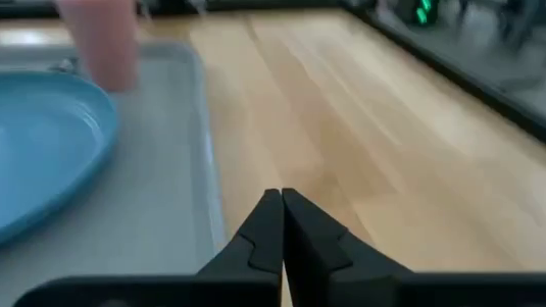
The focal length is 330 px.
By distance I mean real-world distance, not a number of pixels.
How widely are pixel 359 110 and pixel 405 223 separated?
16.8cm

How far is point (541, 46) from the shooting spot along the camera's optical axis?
303.7cm

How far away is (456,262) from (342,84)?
27.2 centimetres

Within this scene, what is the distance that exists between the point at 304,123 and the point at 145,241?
0.687 ft

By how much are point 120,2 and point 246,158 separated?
0.211 m

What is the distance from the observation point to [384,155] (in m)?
0.334

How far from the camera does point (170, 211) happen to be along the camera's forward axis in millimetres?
256

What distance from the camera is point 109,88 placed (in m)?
0.381

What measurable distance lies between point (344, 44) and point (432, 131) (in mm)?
258

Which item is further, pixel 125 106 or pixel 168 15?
pixel 168 15

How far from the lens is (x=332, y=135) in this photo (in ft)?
1.161

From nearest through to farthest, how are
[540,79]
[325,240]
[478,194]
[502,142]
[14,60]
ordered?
[325,240]
[478,194]
[502,142]
[14,60]
[540,79]

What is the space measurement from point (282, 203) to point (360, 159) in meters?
0.247

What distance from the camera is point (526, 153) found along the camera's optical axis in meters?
0.353

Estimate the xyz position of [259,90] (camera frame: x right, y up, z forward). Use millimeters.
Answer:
(-18, 82, 421)

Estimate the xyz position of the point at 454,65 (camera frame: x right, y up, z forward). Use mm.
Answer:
(260, 126, 477)

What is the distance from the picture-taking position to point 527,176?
0.324 metres

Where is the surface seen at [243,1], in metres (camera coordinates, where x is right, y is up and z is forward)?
(-0.064, 0.324, 0.684)

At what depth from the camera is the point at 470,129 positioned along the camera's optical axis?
15.09 inches

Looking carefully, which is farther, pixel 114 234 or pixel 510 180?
pixel 510 180

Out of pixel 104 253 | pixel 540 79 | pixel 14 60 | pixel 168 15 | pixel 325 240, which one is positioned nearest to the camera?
pixel 325 240

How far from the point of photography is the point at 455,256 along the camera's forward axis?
247mm
